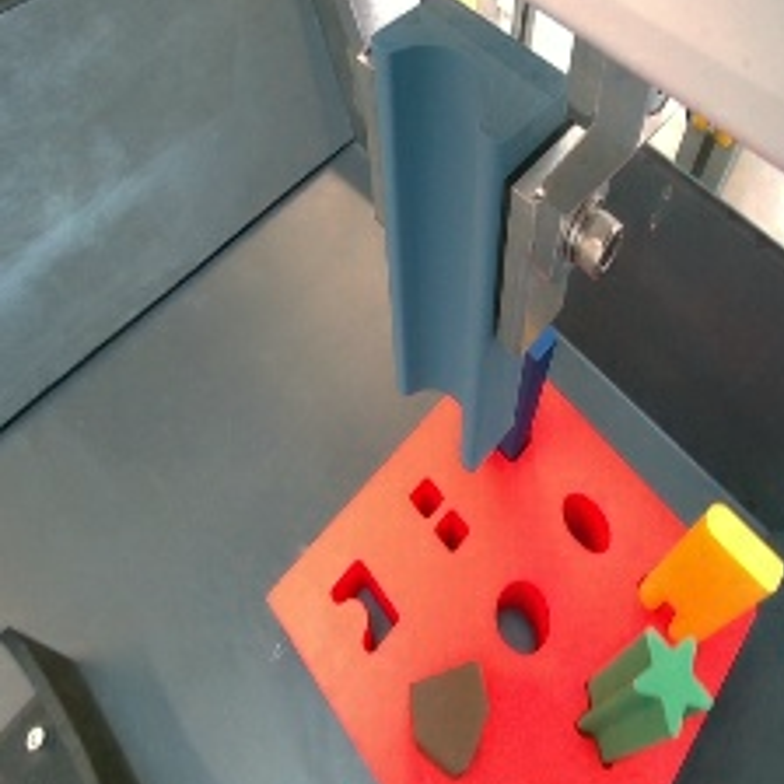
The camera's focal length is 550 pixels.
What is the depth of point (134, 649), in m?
0.380
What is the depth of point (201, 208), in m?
0.517
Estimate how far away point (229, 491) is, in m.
0.431
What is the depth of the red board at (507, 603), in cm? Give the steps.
True span ≈ 22.9 cm
Edge pixels: (283, 623), (635, 592)
Span in pixels = √((635 − 283)² + (623 − 592)²) = 353 px
Depth = focal length × true span / span in pixels = 550 × 22.9 / 353 = 35.7 cm
